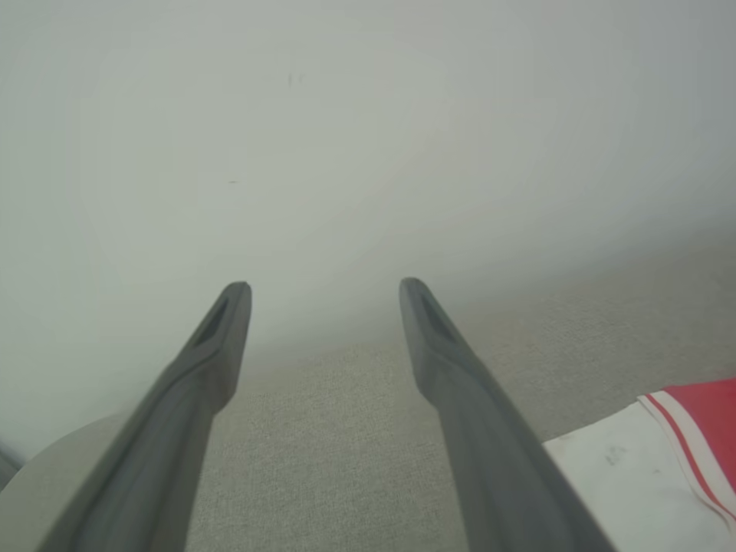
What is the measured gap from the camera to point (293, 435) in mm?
308

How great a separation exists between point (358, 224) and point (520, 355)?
259 millimetres

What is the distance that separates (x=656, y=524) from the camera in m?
0.206

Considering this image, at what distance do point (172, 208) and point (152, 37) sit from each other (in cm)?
18.6

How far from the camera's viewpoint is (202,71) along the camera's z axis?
382 millimetres

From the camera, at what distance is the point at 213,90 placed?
0.392m

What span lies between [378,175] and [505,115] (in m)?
0.173

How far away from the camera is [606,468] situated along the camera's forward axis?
23.6 centimetres

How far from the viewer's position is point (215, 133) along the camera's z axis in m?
0.413

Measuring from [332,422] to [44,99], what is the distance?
446 millimetres

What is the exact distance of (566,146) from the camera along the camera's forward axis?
19.78 inches

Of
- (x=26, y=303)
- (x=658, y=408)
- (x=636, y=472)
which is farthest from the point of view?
(x=26, y=303)

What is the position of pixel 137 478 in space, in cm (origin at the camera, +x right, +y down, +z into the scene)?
(-3.5, 3.1, 5.5)

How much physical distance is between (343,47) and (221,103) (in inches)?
5.81

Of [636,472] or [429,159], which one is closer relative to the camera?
[636,472]

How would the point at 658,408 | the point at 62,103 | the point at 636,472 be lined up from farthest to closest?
1. the point at 62,103
2. the point at 658,408
3. the point at 636,472

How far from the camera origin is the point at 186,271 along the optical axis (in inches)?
19.20

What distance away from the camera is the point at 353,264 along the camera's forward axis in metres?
0.526

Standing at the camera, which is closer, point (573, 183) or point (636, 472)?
point (636, 472)

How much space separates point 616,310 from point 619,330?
31mm

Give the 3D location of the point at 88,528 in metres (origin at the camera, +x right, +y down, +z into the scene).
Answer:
(-0.038, 0.034, 0.047)

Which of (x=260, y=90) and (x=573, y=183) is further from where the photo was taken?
(x=573, y=183)

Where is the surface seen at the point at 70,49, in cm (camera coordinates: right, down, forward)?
(-30.6, -23.3, 34.7)
